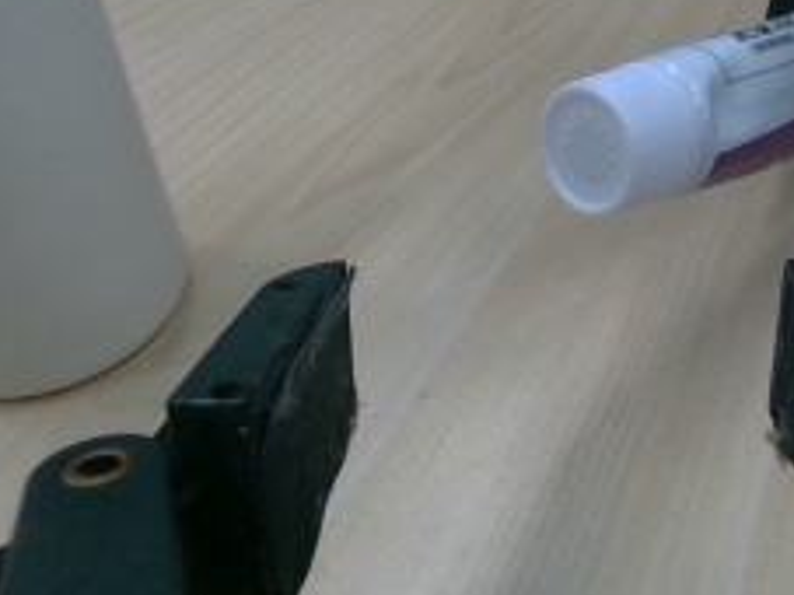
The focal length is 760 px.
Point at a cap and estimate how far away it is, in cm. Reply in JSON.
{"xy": [624, 127], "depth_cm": 15.1}
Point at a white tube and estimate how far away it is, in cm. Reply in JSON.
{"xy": [676, 124], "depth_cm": 15.5}
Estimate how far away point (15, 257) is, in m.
0.159
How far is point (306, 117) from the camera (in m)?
0.279
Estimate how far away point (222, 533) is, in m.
0.071
